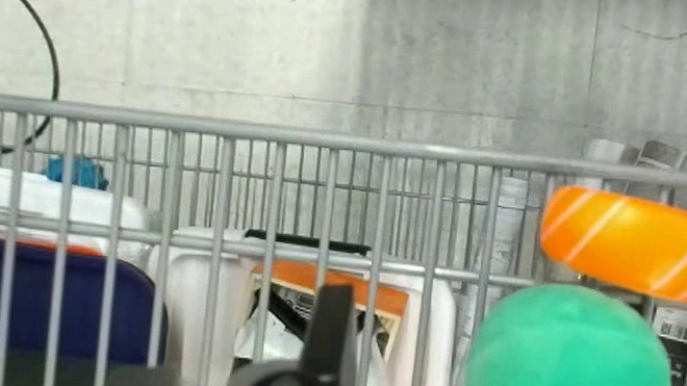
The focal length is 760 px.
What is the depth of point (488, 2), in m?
0.987
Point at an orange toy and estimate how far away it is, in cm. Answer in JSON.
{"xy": [635, 242], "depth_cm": 23.9}
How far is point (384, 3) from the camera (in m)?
0.997
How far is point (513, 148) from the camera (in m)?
0.994
